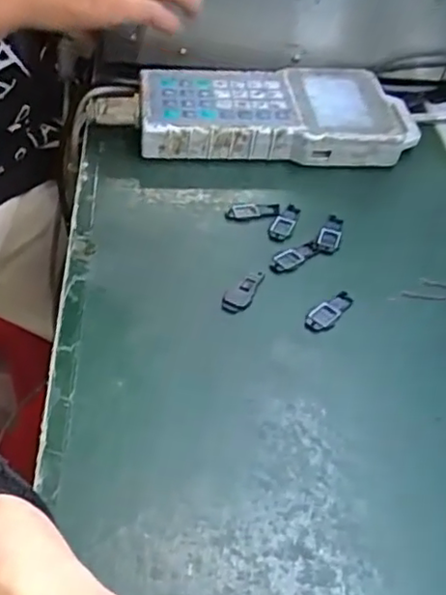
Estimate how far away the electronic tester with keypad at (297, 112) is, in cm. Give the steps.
Edge pixels: (141, 125), (418, 125)
Physical size ≈ 22.9 cm
Apparent size = 418 - 141 = 277 px
Focal length ≈ 660 px
Distance = focal length * physical size / apparent size = 660 * 22.9 / 277 = 54.6 cm
